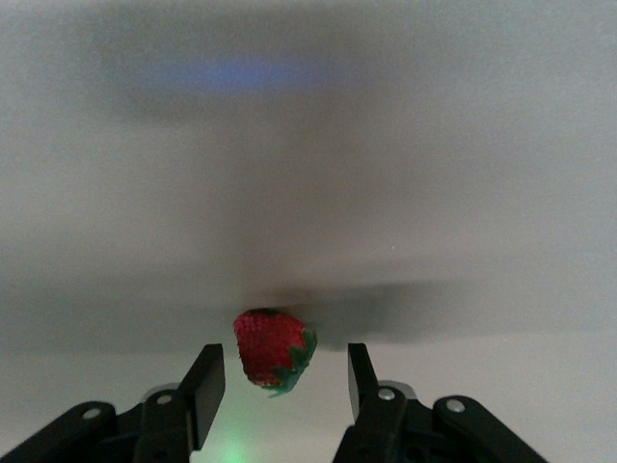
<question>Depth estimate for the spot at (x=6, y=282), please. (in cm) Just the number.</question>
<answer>16.1</answer>
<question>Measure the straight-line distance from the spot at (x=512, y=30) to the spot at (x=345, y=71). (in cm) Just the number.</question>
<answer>4.7</answer>
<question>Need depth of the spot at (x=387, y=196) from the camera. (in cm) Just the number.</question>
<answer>13.2</answer>
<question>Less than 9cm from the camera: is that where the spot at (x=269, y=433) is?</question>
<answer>Nope.</answer>
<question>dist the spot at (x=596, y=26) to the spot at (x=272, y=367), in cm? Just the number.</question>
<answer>15.6</answer>
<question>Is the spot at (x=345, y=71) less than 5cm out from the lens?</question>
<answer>Nope.</answer>
